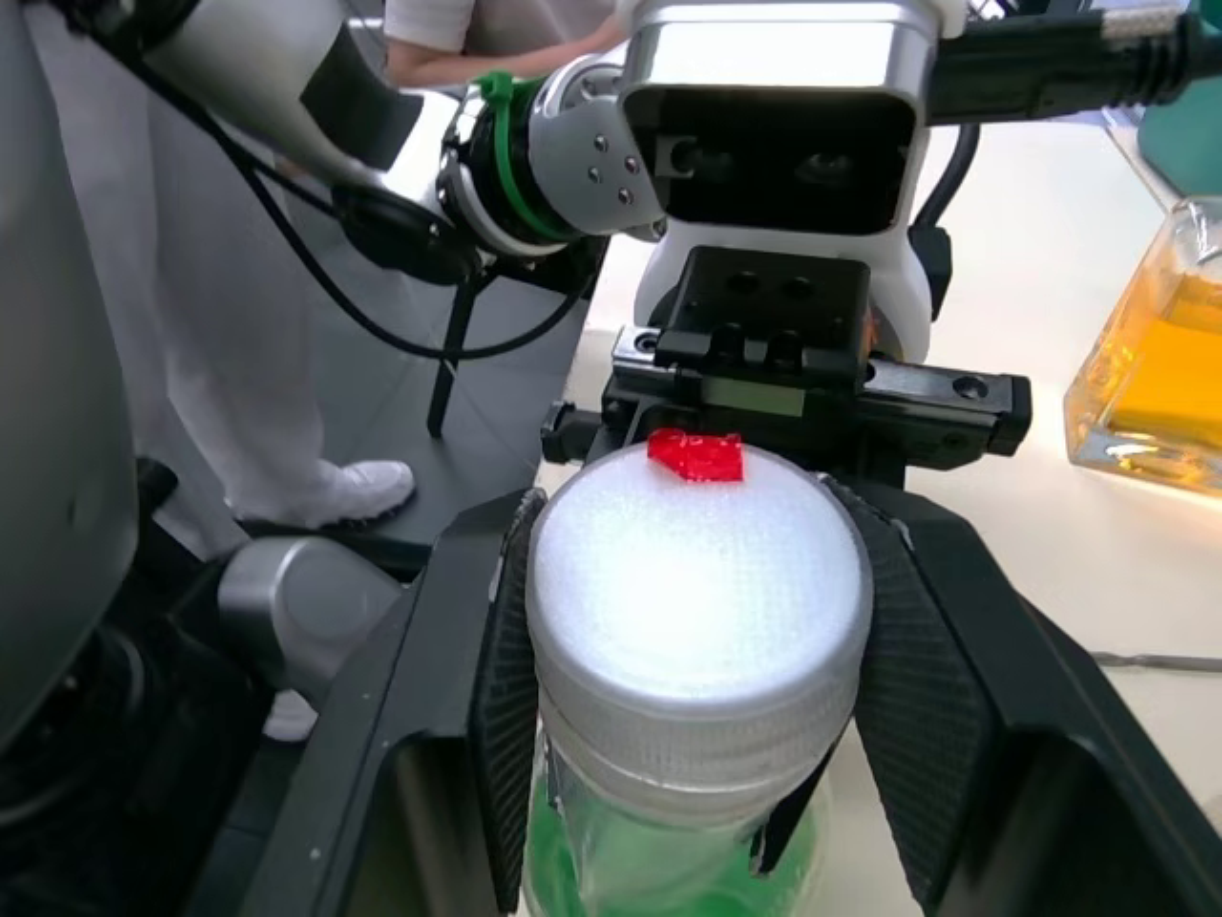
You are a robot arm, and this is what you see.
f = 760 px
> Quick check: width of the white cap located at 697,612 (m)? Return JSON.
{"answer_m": 0.034}
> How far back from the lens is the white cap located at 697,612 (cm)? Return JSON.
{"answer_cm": 7.5}
